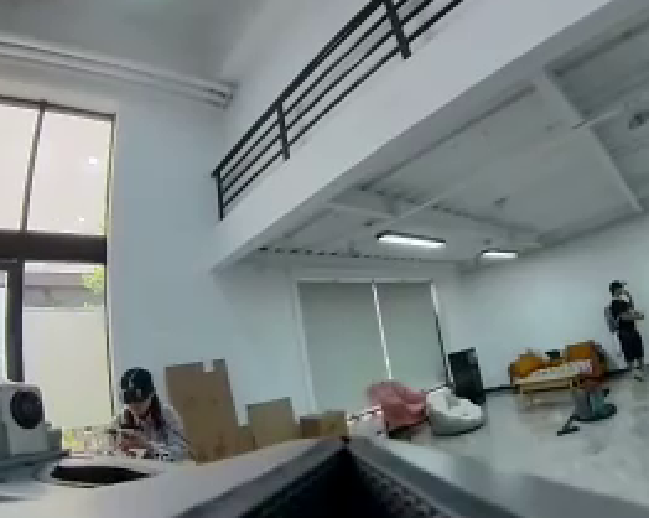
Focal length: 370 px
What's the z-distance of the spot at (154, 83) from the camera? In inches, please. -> 169.8 inches
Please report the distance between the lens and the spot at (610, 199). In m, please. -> 4.267 meters
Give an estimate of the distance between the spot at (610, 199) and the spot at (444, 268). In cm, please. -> 314.1 centimeters
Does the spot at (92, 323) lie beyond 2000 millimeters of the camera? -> yes
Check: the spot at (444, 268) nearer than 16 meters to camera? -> yes
